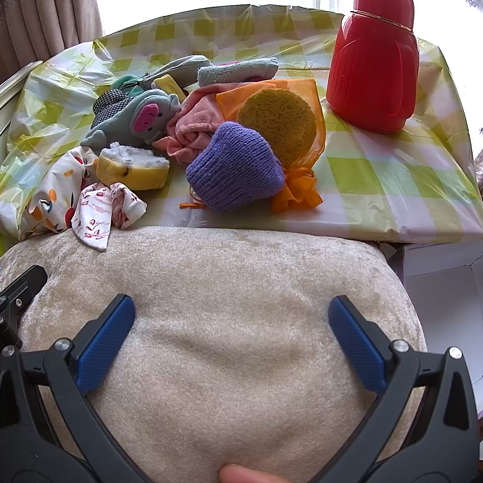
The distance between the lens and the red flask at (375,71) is 18.6 centimeters.
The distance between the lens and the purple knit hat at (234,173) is 16.1 centimeters.
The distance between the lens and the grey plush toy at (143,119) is 21.7 centimeters.
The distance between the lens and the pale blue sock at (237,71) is 22.4 centimeters.
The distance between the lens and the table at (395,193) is 19.7 centimeters.
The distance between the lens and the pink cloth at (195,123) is 21.9 centimeters.
